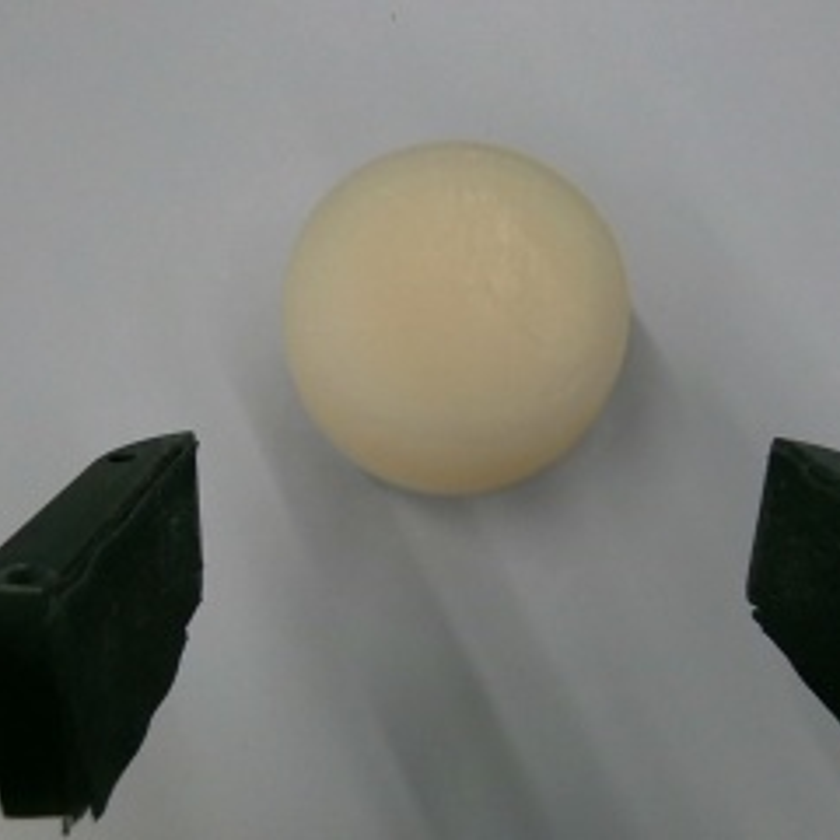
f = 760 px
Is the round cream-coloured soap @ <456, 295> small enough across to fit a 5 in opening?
Yes
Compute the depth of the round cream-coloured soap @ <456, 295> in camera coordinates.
Depth: 5.1 in.
